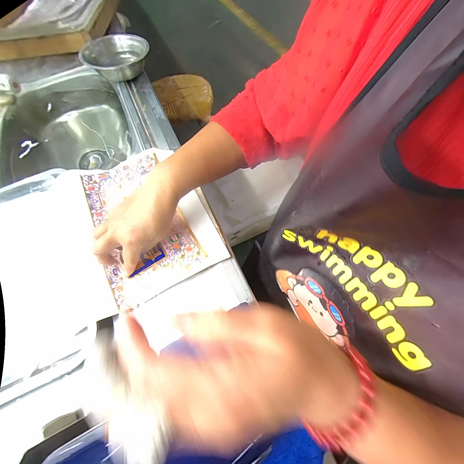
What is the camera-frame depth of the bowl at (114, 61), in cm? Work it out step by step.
Edge pixels: (78, 53), (148, 53)
True span across the line of sight ≈ 18.7 cm
Span in the image = 148 - 78 = 70 px
Focal length ≈ 200 px
Distance = focal length * true span / span in the image = 200 * 18.7 / 70 = 53.4 cm
